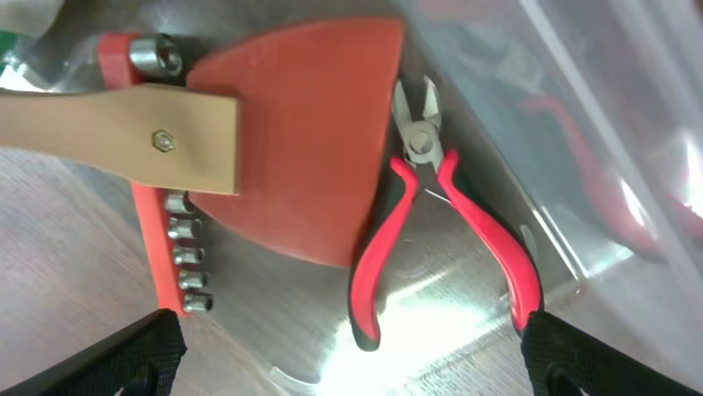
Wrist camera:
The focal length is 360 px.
Prompt: fingers to the pliers seen at x=423, y=150 how far
Reply in plain English.
Response: The Euclidean distance from the gripper fingertips to the pliers seen at x=423, y=150 is 6.7 centimeters.

